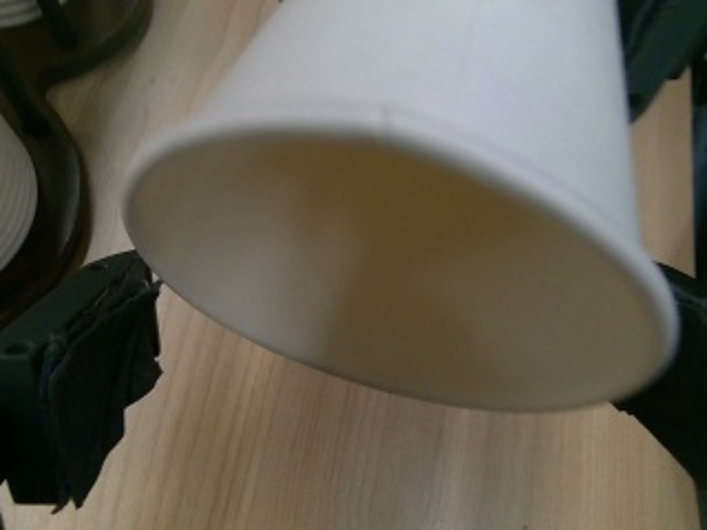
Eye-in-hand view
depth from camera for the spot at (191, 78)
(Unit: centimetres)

Approximately 19.3 centimetres.

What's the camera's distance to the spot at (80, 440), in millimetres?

Close to 65 millimetres.

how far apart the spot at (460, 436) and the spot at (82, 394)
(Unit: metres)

My estimate is 0.149 metres.

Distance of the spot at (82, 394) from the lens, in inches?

Roughly 2.6 inches from the viewpoint.

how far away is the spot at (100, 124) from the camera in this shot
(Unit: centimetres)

It's roughly 17.8 centimetres from the lens.

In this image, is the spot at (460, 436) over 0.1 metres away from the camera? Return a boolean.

True

